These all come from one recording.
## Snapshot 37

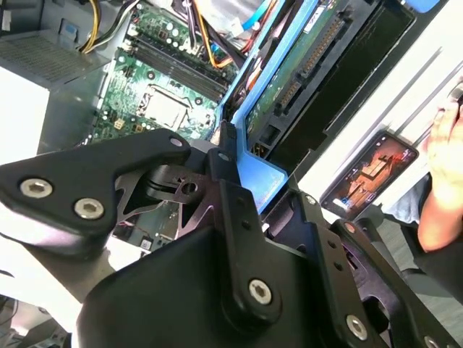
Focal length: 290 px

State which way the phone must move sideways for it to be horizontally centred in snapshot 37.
Left.
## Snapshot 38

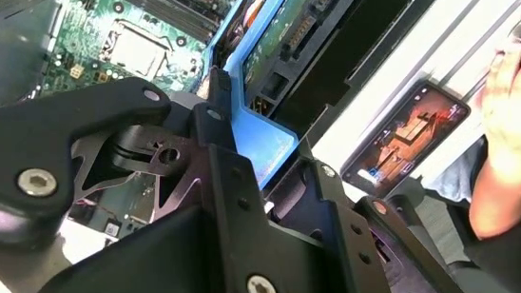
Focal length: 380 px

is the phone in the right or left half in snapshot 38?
Right.
